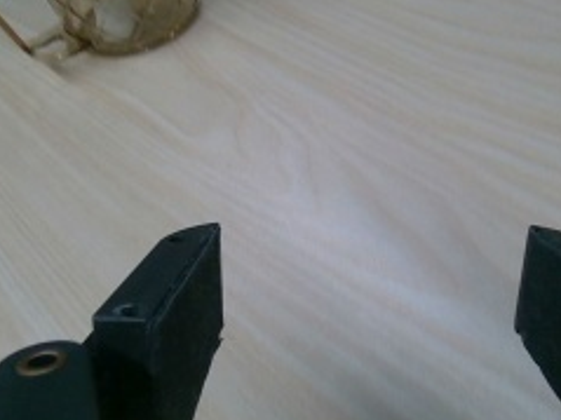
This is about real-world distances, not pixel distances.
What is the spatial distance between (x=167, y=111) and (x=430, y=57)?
12.0cm

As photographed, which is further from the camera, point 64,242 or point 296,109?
point 296,109

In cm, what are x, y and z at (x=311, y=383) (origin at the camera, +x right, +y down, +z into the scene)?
(0.9, 5.0, 14.7)

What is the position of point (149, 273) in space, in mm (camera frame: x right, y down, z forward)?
(-20, 10, 81)

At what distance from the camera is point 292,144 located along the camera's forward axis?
0.207 meters

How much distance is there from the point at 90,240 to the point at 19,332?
1.53 inches

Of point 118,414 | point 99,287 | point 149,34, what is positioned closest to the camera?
point 118,414

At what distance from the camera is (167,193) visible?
7.99 inches

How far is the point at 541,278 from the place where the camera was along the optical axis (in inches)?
3.49

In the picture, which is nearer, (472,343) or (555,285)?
(555,285)

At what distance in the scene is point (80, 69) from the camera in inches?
10.51

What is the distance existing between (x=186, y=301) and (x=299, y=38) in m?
0.197

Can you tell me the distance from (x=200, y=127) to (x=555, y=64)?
15.3cm

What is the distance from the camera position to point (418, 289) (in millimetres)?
158

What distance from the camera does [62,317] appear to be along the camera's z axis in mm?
177

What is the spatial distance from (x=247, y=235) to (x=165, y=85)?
0.332 feet

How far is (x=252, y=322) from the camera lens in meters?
0.162

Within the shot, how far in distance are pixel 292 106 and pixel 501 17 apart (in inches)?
4.31

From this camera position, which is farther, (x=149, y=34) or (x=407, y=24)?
(x=149, y=34)

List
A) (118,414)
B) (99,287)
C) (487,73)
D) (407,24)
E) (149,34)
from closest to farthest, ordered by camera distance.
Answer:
(118,414)
(99,287)
(487,73)
(407,24)
(149,34)

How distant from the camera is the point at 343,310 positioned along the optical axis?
159mm

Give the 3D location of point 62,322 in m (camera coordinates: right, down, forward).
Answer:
(-0.073, 0.038, 0.176)

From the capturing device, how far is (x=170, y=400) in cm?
7.3
